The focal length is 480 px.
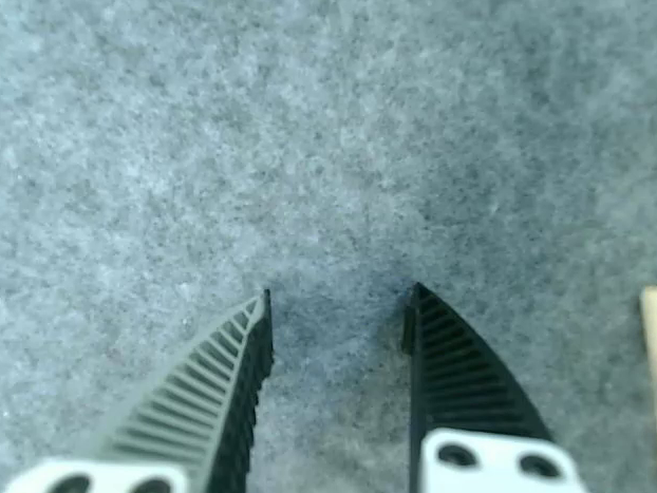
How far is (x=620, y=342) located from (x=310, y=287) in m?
0.082

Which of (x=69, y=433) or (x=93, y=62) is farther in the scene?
(x=69, y=433)

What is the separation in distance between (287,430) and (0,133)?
99 mm

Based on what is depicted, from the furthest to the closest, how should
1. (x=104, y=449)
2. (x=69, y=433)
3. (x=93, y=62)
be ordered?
(x=69, y=433) > (x=93, y=62) > (x=104, y=449)

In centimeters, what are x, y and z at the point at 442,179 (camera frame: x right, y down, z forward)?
(2.5, -1.5, 10.7)

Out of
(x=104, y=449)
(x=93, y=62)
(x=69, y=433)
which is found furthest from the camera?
(x=69, y=433)

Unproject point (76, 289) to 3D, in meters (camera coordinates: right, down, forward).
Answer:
(-0.061, 0.011, 0.116)

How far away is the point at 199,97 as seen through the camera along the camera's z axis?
0.105 meters

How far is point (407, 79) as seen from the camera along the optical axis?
0.329ft

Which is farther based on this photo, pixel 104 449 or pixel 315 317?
pixel 315 317

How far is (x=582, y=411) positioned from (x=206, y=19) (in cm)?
13.6

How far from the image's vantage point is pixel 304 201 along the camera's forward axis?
0.109m

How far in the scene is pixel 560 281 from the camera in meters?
0.117

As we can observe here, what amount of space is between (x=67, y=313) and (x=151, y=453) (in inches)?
2.29

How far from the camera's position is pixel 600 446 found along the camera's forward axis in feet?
0.443

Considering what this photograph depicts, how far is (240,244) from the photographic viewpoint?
11.3 centimetres

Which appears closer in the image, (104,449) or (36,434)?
(104,449)

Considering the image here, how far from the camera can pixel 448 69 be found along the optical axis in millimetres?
100

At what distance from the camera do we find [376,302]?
11.6 cm

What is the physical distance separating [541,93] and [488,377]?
61 millimetres

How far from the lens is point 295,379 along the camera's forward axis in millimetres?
122

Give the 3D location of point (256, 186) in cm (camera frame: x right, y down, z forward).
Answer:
(-1.6, -1.4, 10.9)

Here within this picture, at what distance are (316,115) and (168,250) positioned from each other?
47 millimetres
